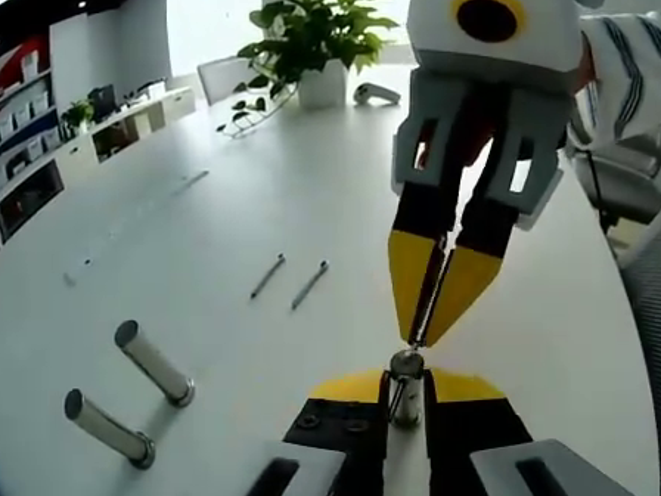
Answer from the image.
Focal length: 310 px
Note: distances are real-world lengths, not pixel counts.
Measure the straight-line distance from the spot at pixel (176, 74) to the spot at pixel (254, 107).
About 3712 mm apart.
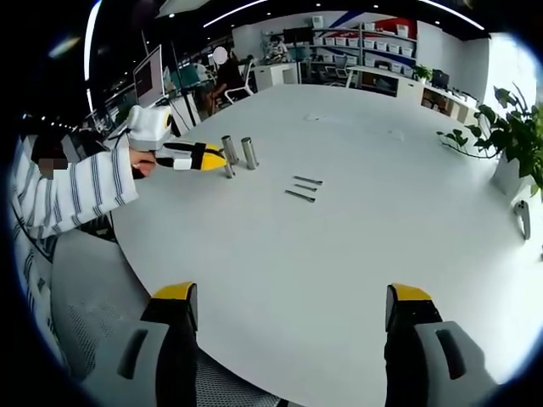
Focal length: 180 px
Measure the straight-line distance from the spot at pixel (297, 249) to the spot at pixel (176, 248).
About 190 mm apart.
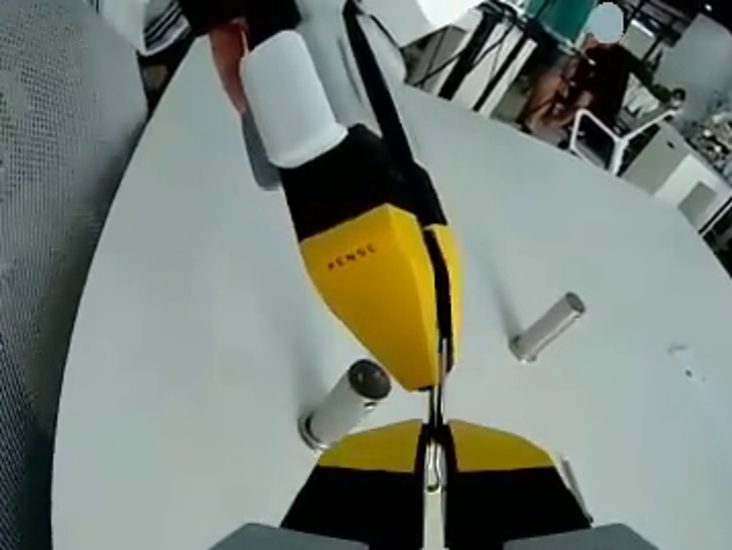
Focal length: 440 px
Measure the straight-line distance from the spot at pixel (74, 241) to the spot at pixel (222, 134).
About 160 mm apart.
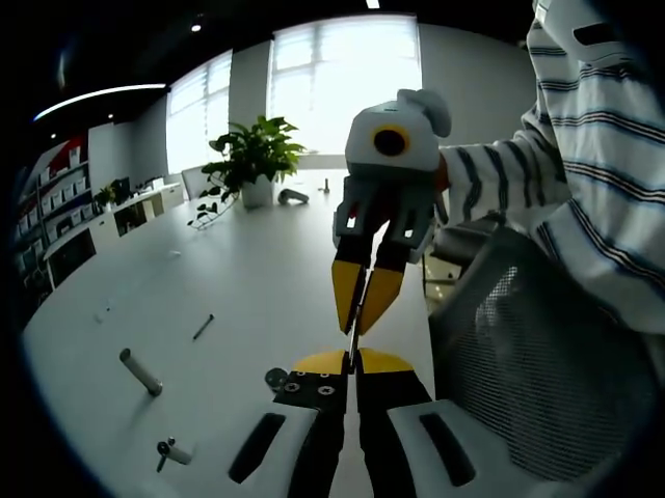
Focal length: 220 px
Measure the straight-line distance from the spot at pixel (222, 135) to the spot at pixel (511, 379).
About 961 mm apart.
